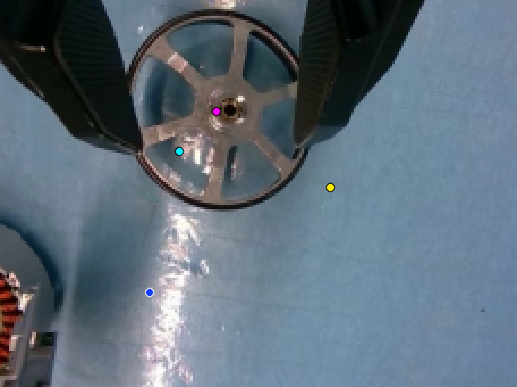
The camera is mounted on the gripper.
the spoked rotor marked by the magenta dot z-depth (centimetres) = 14
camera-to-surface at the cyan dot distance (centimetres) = 17
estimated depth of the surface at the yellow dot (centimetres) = 19
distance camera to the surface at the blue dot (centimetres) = 19
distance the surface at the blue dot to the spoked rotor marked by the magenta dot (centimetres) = 11
